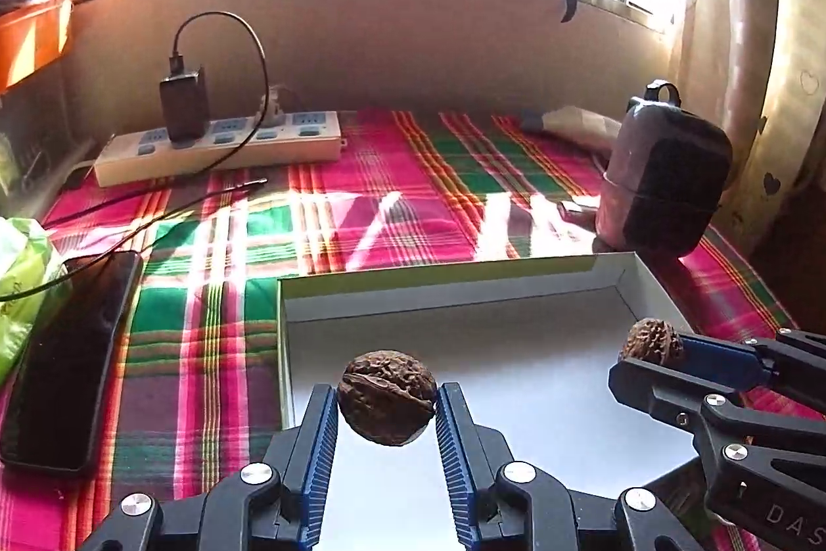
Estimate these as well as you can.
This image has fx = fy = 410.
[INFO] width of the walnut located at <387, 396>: 3 cm
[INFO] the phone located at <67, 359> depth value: 19 cm
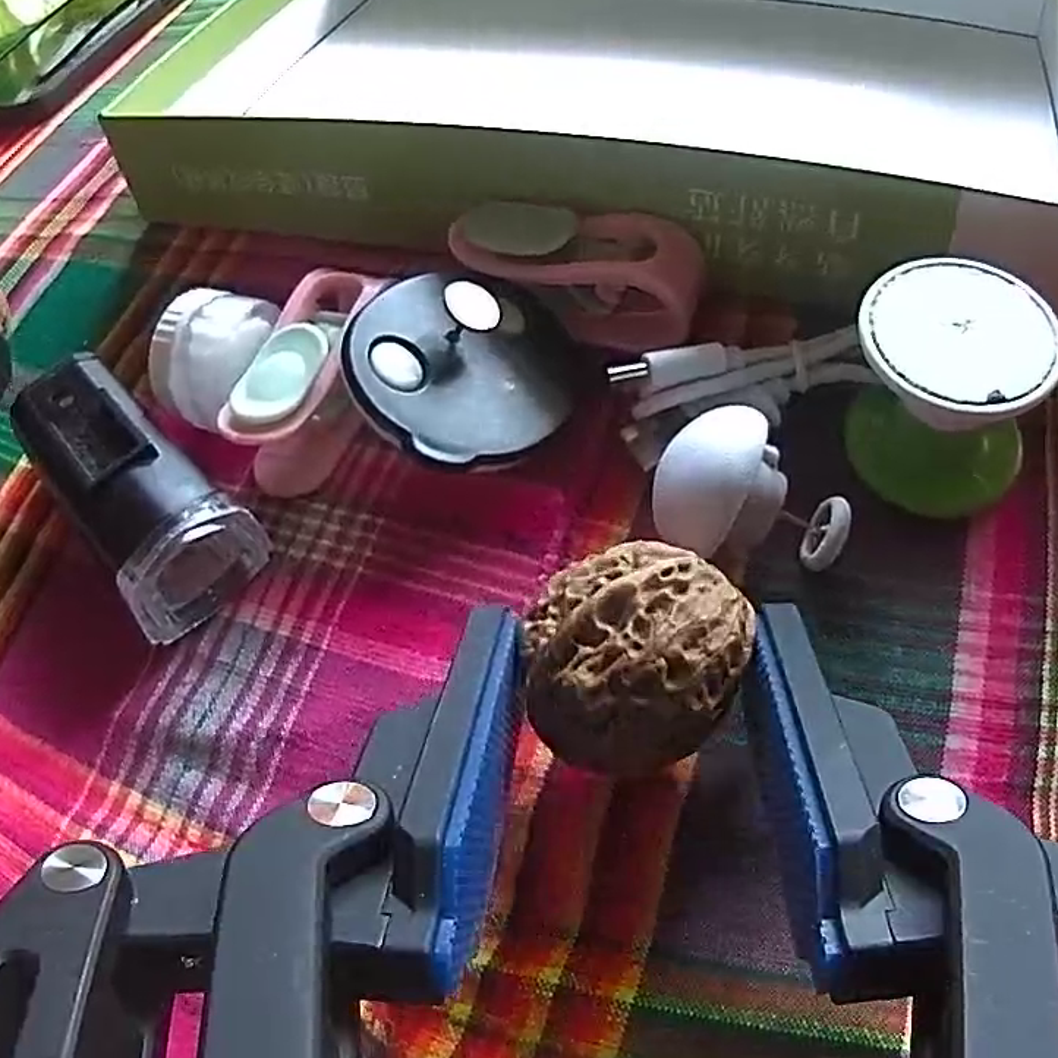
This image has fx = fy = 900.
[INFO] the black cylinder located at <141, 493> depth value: 14 cm
